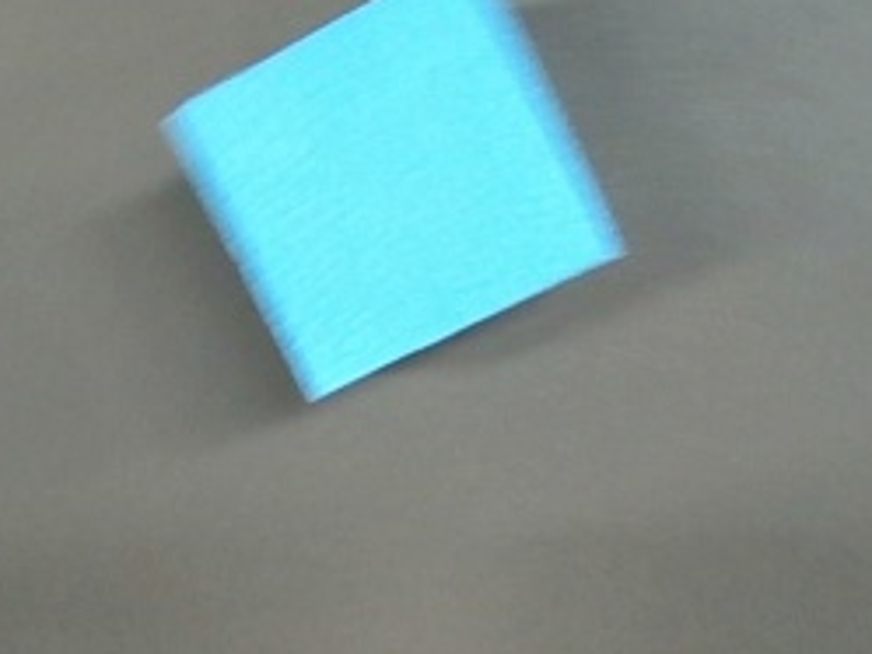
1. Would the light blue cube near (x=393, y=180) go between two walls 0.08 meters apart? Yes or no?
yes
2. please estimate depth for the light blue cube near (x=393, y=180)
around 0.242 meters
